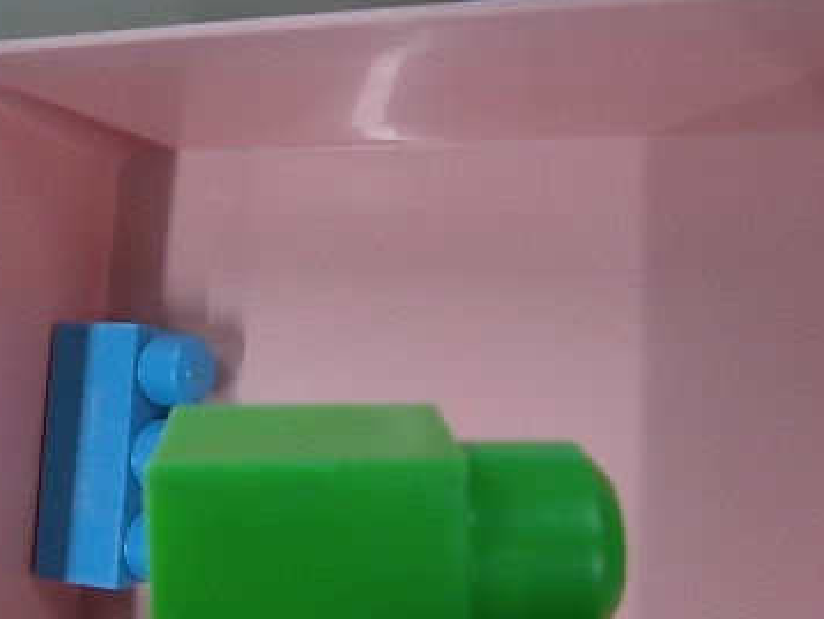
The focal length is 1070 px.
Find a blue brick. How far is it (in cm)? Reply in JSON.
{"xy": [116, 380], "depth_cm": 39.1}
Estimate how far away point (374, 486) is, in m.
0.130
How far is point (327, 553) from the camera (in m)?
0.130
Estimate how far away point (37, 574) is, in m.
0.395
